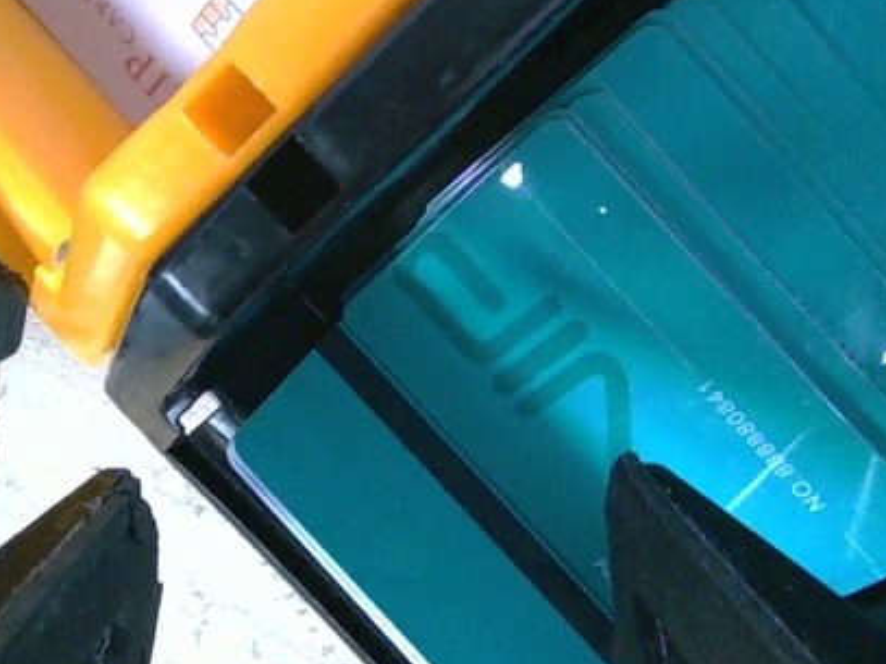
the teal credit card at 366,510 from gripper fingertips (centimeters)	3.5
